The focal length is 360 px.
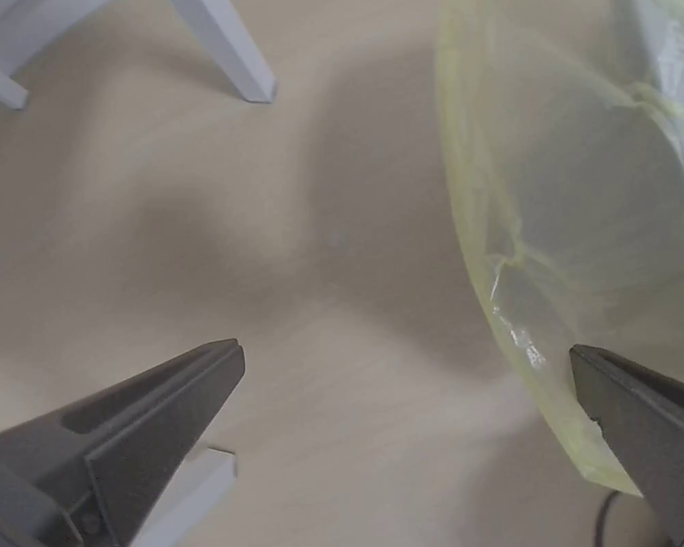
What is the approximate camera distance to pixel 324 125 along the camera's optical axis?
29.5cm

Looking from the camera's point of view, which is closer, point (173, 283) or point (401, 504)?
point (401, 504)

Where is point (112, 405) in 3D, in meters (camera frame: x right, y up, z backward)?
(-0.046, -0.028, -0.067)

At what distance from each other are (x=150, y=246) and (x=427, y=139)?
0.268 meters

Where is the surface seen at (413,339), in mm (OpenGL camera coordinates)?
(54, -52, -279)

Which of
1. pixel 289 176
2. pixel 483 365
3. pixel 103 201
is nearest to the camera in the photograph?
pixel 483 365

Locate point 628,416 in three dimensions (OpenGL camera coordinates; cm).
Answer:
(6.0, -3.6, -6.3)

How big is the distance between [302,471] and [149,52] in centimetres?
44.1

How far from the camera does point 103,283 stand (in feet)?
1.065

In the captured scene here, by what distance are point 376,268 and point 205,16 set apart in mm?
221

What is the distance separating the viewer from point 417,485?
277mm

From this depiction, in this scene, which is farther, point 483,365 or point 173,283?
point 173,283

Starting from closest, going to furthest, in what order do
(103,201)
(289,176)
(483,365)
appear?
1. (483,365)
2. (289,176)
3. (103,201)

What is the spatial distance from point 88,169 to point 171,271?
0.515ft

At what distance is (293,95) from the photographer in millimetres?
300

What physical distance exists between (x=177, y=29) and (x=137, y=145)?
0.143 metres

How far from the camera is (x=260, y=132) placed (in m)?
0.304

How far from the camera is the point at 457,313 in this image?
0.274 metres

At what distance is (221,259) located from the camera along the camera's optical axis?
12.02 inches

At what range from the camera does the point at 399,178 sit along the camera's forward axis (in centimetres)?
28.3

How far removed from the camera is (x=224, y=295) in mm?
304

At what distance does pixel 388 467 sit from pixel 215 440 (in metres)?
0.144

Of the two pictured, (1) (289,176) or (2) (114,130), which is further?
(2) (114,130)
